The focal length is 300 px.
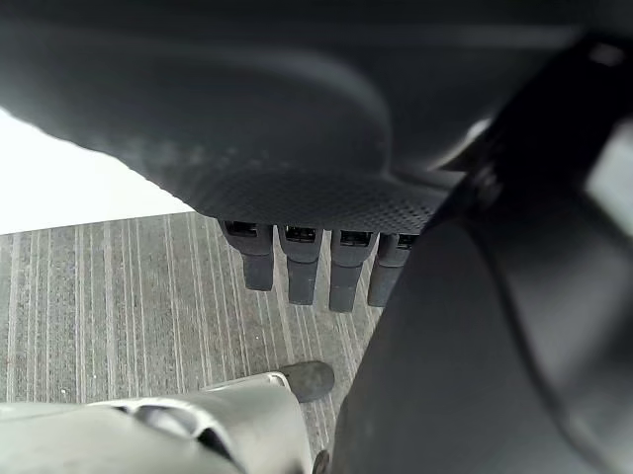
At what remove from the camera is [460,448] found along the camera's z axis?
0.053 metres

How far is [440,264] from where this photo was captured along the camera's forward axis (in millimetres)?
62

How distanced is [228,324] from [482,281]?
0.455 m

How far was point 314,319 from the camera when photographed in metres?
0.495

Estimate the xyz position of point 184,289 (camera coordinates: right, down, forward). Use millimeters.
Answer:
(-224, 63, 460)

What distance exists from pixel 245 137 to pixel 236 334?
443 millimetres

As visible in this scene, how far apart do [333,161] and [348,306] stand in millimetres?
117

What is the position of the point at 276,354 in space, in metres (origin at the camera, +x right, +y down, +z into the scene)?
(-0.083, 0.162, 0.461)

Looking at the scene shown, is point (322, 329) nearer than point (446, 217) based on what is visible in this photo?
No

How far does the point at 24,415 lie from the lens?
122 mm

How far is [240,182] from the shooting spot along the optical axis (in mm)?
69

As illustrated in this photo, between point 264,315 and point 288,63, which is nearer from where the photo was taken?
point 288,63

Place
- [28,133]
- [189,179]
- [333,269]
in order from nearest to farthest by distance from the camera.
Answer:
1. [189,179]
2. [333,269]
3. [28,133]

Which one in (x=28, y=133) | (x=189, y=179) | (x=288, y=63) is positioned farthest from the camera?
(x=28, y=133)

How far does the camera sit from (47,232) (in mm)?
457

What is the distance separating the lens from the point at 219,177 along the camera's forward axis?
67mm

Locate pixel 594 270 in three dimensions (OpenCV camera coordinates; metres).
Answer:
(0.037, 0.003, 0.042)

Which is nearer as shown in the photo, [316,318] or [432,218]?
[432,218]

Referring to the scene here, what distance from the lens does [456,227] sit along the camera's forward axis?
60mm

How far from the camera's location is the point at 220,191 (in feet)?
0.236

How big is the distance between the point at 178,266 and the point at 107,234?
122 millimetres

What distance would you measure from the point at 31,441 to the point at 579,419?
146 mm

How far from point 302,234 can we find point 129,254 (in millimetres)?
460
